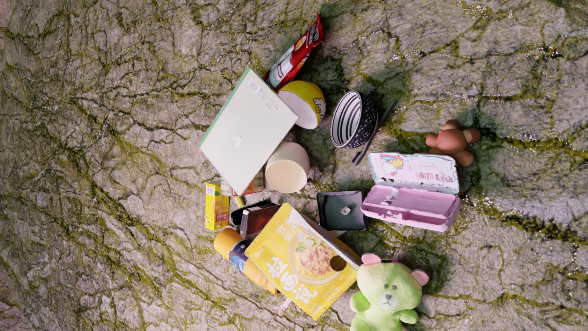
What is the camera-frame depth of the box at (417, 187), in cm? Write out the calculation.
Edge pixels: (361, 204), (460, 204)
Actual span across the line of sight: about 19.1 cm
Span in the image = 460 - 361 = 99 px
Focal length: about 420 px
Distance from the camera = focal length * actual span / span in the image = 420 * 19.1 / 99 = 81.0 cm
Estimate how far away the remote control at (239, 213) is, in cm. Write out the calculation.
Edge pixels: (233, 224), (267, 199)
Actual span across the line of sight: about 11.5 cm
Span in the image = sqrt((267 - 233)^2 + (224 - 199)^2) = 42 px
Distance from the camera = focal length * actual span / span in the image = 420 * 11.5 / 42 = 115.0 cm
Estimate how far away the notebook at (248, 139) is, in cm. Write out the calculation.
Edge pixels: (273, 91), (216, 169)
Actual span across the line of sight: about 22.7 cm
Span in the image = sqrt((273 - 216)^2 + (169 - 91)^2) = 97 px
Distance from the camera = focal length * actual span / span in the image = 420 * 22.7 / 97 = 98.3 cm
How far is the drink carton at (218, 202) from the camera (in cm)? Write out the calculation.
Edge pixels: (217, 180), (216, 229)
Actual span across the line of sight: about 13.9 cm
Span in the image = sqrt((217 - 216)^2 + (229 - 180)^2) = 49 px
Distance from the camera = focal length * actual span / span in the image = 420 * 13.9 / 49 = 119.1 cm
